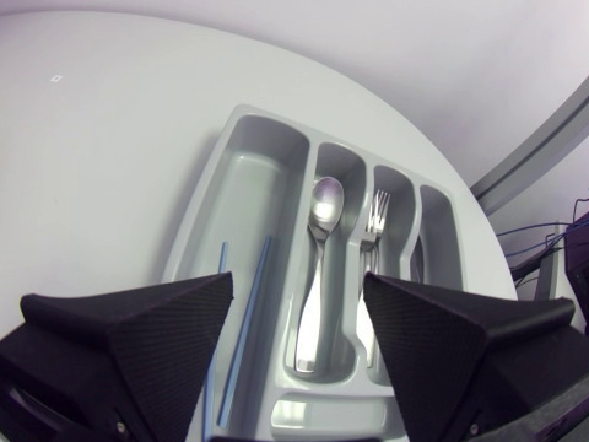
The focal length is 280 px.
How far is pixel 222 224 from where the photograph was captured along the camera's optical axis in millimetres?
258

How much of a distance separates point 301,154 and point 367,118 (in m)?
0.224

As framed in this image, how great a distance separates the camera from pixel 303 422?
0.603 ft

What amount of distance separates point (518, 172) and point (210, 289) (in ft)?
1.767

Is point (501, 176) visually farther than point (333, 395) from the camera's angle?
Yes

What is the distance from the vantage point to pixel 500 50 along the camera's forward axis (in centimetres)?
39.3

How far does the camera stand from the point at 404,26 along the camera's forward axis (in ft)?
1.365

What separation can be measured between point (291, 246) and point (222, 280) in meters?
0.113

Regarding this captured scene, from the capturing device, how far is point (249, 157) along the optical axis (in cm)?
30.4

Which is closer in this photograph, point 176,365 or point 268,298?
point 176,365

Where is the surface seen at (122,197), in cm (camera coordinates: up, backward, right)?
(2.1, -23.2, -16.7)

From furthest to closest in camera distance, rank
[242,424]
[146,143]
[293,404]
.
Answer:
[146,143] → [293,404] → [242,424]

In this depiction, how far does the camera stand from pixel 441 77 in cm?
49.5

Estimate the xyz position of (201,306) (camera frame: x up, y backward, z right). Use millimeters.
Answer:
(-27, -83, -30)

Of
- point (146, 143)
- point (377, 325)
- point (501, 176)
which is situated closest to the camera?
point (377, 325)

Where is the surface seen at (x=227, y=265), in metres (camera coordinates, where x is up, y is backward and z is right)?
(-0.040, -0.240, -0.059)

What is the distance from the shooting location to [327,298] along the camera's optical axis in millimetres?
254

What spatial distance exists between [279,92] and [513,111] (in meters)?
0.597

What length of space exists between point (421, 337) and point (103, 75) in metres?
0.457

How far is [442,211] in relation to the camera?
321mm

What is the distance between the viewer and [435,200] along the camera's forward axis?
32.5cm

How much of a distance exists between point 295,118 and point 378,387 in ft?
1.117

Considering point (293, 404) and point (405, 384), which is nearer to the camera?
point (405, 384)
